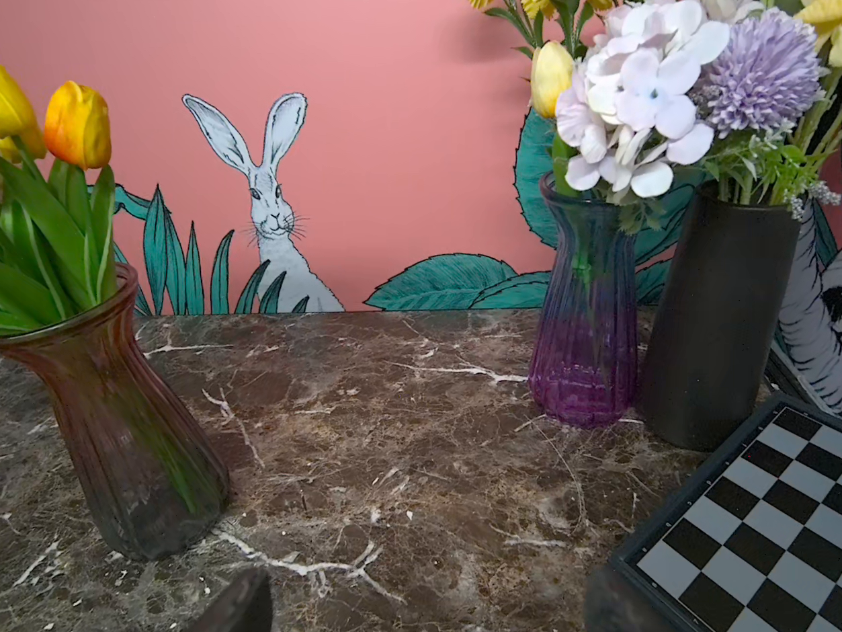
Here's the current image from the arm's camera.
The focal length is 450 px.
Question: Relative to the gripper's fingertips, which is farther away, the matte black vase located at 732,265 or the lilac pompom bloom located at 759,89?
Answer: the matte black vase

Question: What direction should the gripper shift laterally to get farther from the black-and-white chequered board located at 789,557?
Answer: left

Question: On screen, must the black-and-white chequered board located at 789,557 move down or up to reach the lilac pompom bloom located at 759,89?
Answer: up

